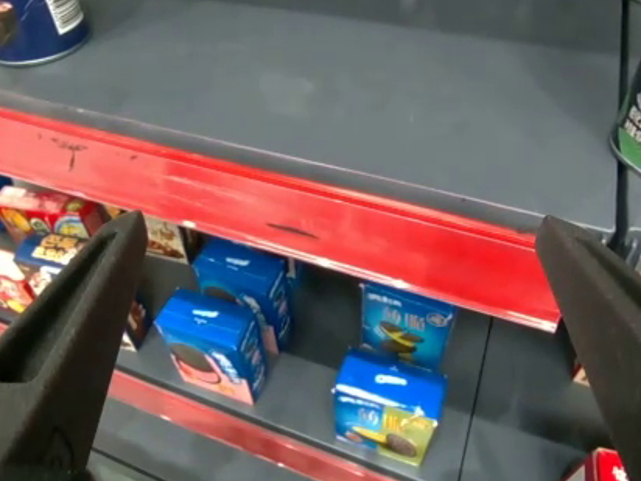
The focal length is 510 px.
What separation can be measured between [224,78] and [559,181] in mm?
188

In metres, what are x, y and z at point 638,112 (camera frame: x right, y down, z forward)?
(0.132, -0.053, 0.213)

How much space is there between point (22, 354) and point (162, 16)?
1.059 feet

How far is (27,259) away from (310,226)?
0.457 meters

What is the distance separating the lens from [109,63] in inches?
12.35

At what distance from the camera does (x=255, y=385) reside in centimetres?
57.2

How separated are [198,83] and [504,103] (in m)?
0.170

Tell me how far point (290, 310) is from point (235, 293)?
0.310ft

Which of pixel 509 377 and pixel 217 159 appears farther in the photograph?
pixel 509 377

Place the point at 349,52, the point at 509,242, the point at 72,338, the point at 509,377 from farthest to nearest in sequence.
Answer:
the point at 509,377, the point at 349,52, the point at 509,242, the point at 72,338

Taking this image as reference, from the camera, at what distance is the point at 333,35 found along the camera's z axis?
1.045 feet

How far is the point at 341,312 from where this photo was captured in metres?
0.649

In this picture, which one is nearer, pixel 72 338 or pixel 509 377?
pixel 72 338

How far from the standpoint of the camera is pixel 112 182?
0.933ft

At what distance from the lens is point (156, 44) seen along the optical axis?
0.325 m

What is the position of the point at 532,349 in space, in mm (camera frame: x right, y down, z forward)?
(248, 128, 599)

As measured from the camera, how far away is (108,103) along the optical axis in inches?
11.27

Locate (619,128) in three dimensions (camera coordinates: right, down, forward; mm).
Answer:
(134, -50, 229)

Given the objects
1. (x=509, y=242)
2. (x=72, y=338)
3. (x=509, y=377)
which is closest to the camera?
(x=72, y=338)

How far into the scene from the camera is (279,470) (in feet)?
1.992

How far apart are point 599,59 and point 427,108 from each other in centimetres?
10.5

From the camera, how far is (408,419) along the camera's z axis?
47.1 cm

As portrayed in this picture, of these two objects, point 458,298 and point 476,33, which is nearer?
point 458,298
